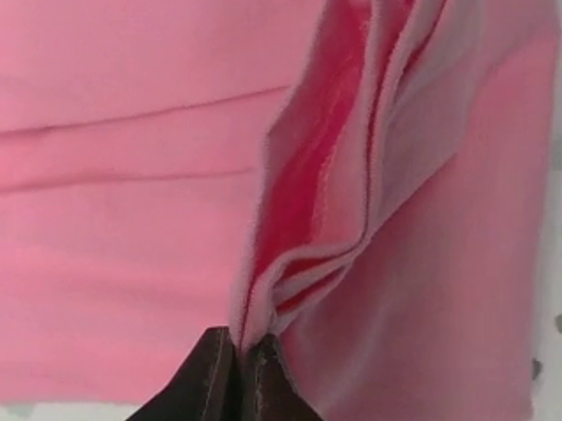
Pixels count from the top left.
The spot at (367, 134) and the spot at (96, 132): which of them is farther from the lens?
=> The spot at (96, 132).
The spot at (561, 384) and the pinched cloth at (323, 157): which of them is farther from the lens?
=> The spot at (561, 384).
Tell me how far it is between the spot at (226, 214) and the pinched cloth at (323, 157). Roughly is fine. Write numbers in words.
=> Eleven centimetres.
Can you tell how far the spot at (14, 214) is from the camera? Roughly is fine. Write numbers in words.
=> Thirty centimetres.
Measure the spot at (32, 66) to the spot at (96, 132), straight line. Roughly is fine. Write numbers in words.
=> Four centimetres.
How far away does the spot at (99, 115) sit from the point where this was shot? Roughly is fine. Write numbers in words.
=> Twenty-nine centimetres.
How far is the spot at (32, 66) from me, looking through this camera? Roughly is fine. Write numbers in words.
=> Twenty-nine centimetres.
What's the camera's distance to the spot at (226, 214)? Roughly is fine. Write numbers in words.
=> Twenty-seven centimetres.
